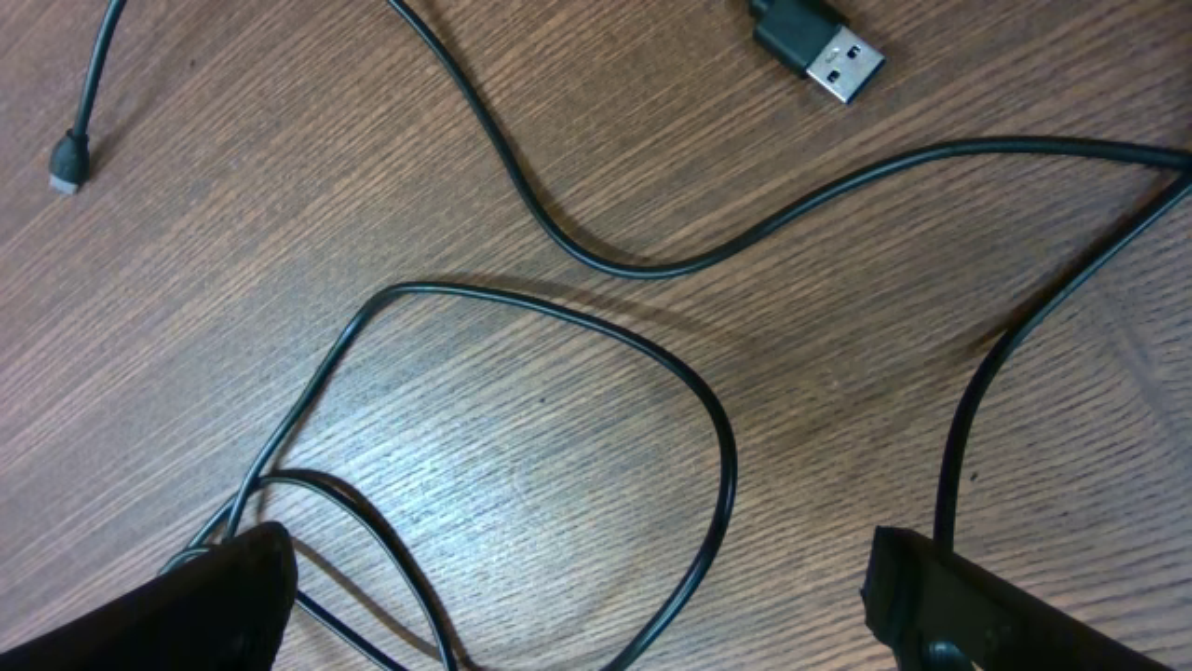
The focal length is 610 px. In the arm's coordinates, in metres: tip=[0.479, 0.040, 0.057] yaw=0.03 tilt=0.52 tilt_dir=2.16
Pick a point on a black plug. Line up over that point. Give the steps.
Black plug: at (71, 157)
Spot straight below the gripper: (665, 468)
Offset right in the picture ≈ -0.218 m
Offset up in the picture ≈ 0.100 m
Picture right, in the arm's axes = (cos(yaw), sin(yaw)) = (cos(0.03), sin(0.03)) = (1.000, 0.030)
Picture up, in the arm's axes = (-sin(yaw), cos(yaw)) = (-0.030, 1.000)
Move = offset right × picture right + offset up × picture up = -0.218 × (1.000, 0.030) + 0.100 × (-0.030, 1.000) = (-0.221, 0.093) m
Target = tip + move = (0.479, 0.040) + (-0.221, 0.093) = (0.258, 0.133) m
Distance to move = √((-0.221)² + 0.093²) = 0.240 m
Lined up before the move (within 0.02 m)? 0.240 ≥ 0.02, so no
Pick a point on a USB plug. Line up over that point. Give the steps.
USB plug: at (801, 30)
Spot straight below the gripper: (665, 468)
Offset right in the picture ≈ 0.034 m
Offset up in the picture ≈ 0.107 m
Picture right, in the arm's axes = (cos(yaw), sin(yaw)) = (cos(0.03), sin(0.03)) = (1.000, 0.030)
Picture up, in the arm's axes = (-sin(yaw), cos(yaw)) = (-0.030, 1.000)
Move = offset right × picture right + offset up × picture up = 0.034 × (1.000, 0.030) + 0.107 × (-0.030, 1.000) = (0.031, 0.108) m
Target = tip + move = (0.479, 0.040) + (0.031, 0.108) = (0.510, 0.148) m
Distance to move = √(0.031² + 0.108²) = 0.112 m
Lined up before the move (within 0.02 m)? 0.112 ≥ 0.02, so no
